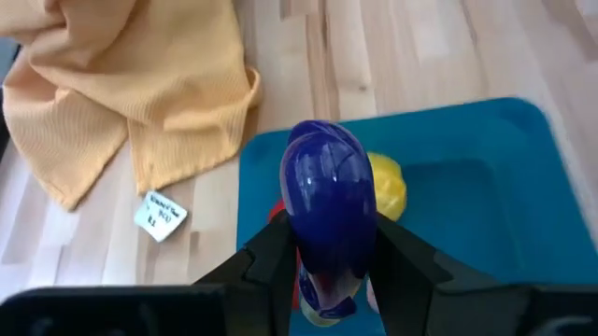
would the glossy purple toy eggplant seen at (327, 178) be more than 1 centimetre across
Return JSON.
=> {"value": true}
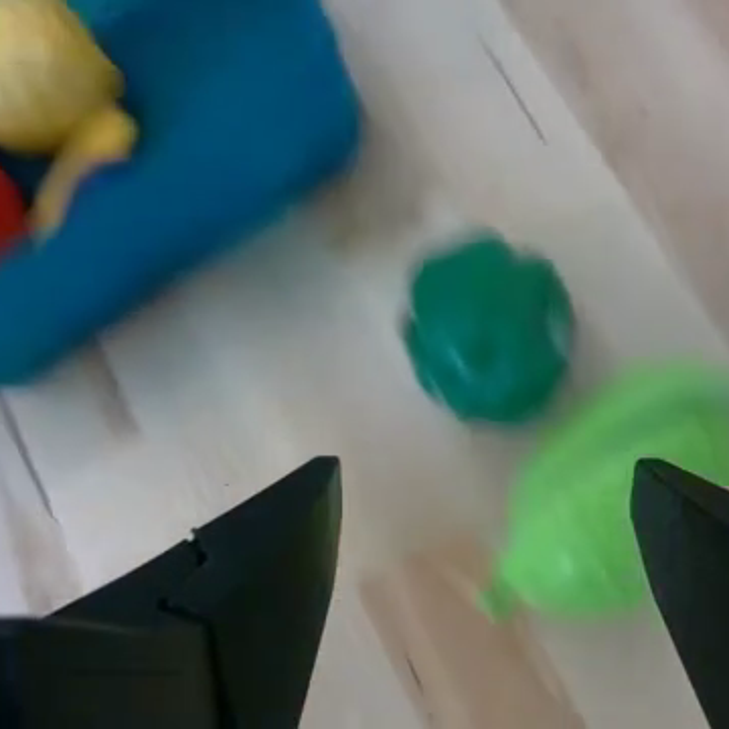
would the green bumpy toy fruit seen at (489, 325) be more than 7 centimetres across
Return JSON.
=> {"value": false}
